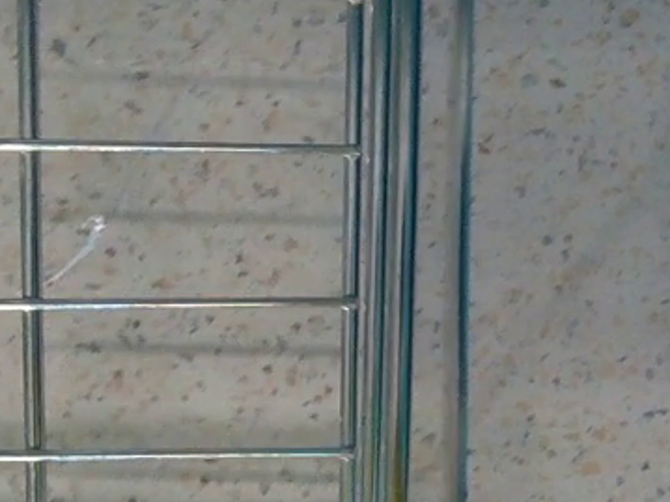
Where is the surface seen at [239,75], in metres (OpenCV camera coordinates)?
(-0.021, -0.040, 0.175)

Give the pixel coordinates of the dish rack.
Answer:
(402, 234)

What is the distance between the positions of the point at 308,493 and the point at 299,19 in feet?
0.360

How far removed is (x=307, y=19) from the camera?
17.3 centimetres

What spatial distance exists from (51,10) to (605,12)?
126mm

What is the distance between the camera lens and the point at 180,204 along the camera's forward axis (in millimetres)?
176

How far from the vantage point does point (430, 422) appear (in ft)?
0.553

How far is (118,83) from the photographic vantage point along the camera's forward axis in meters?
0.178

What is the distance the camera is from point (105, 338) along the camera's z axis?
17.8cm

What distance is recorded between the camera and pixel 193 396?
0.175 m

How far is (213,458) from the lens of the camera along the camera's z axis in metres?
0.174

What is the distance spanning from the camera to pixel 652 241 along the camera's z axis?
16.3cm

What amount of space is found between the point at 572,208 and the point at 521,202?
1.2 centimetres

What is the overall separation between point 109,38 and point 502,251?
0.102 meters

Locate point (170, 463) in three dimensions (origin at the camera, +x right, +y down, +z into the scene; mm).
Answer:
(-38, 50, 176)
